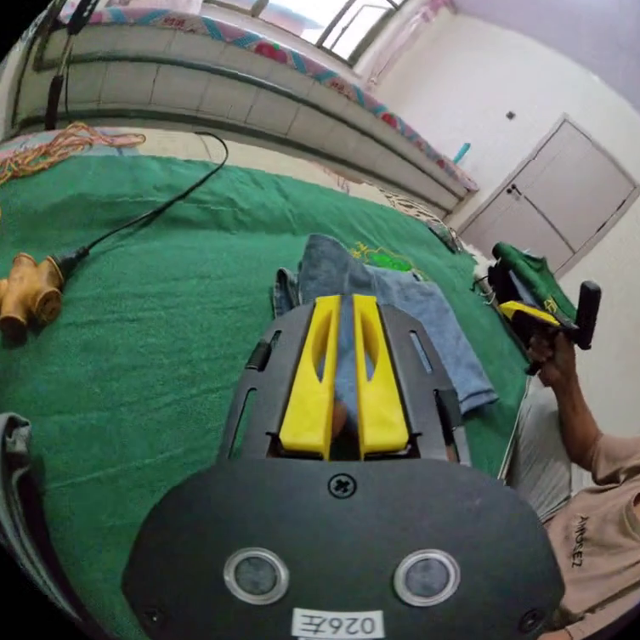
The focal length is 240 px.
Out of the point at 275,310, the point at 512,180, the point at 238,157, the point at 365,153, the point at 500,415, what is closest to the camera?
the point at 275,310

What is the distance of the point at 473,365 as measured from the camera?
1.573ft

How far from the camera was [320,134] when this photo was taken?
1.281m

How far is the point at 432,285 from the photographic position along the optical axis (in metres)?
0.558

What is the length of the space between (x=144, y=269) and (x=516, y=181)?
371.1 centimetres

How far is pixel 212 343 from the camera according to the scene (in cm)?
29.1

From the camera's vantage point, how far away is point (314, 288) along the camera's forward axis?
0.309 meters

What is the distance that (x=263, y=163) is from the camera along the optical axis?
67.0 centimetres

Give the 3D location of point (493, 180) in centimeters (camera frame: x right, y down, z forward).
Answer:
(226.8, -185.4, 228.4)

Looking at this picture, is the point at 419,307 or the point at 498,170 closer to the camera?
the point at 419,307

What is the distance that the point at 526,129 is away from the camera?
1.726 metres

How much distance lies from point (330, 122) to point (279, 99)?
0.390m

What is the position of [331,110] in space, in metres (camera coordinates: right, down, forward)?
(0.025, -1.301, 1.138)

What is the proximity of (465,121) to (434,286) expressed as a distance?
3.688 meters

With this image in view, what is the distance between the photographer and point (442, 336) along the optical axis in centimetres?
49.5

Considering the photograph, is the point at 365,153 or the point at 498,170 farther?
the point at 498,170

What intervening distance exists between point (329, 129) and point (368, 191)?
729 millimetres

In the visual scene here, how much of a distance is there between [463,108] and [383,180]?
238.3 cm

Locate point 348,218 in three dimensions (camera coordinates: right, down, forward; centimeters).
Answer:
(8.1, -30.0, 66.1)

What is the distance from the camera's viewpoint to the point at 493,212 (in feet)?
7.914

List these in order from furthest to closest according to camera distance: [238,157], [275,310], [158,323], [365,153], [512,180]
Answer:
[512,180] > [365,153] > [238,157] > [275,310] > [158,323]

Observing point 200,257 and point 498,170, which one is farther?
point 498,170

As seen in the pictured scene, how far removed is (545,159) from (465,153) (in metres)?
1.138
